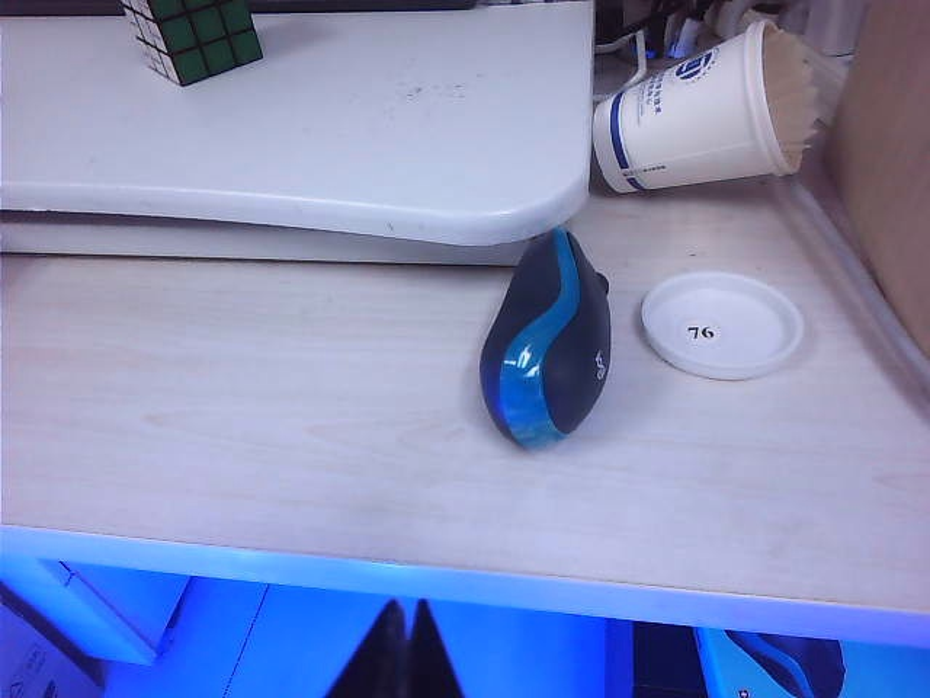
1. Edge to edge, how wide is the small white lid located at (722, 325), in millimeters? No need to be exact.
70
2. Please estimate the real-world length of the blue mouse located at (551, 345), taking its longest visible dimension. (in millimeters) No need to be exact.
81
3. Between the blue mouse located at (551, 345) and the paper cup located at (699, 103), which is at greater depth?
paper cup
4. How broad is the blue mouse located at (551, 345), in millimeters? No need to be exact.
46
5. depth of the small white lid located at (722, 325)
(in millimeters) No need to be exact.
305
